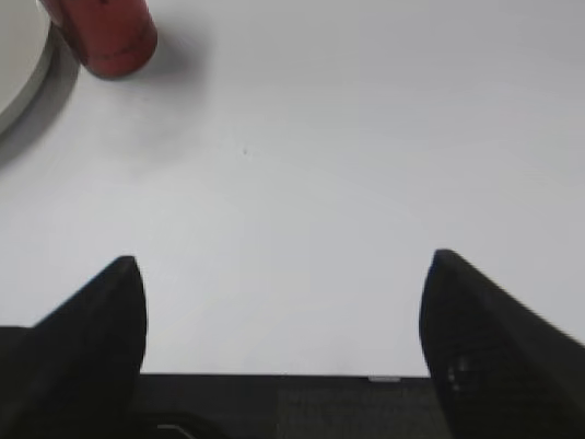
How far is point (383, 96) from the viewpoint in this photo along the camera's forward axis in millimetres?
357

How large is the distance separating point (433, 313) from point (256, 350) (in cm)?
21.0

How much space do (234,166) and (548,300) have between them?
0.205 metres

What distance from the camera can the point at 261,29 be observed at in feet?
1.219

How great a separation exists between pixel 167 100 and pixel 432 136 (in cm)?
17.8

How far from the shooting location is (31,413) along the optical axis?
0.070 m

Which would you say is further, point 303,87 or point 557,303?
point 303,87

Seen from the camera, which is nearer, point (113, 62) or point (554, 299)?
point (554, 299)

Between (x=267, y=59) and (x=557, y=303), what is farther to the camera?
(x=267, y=59)

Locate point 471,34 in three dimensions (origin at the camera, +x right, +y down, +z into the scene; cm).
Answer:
(12.5, -12.9, 37.0)

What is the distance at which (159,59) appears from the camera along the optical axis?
14.39 inches

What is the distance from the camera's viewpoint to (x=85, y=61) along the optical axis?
0.353m

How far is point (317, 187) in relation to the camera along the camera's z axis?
339mm

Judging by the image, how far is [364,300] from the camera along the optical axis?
32.0 cm

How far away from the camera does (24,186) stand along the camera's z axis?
341 mm

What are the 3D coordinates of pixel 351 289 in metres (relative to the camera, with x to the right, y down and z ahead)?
(0.035, 0.041, 0.321)

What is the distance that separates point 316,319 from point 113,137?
17.5cm

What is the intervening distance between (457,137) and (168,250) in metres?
0.198

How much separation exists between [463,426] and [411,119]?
274mm

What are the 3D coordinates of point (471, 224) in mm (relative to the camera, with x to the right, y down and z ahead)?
(110, 3, 332)

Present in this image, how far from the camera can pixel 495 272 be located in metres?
0.324
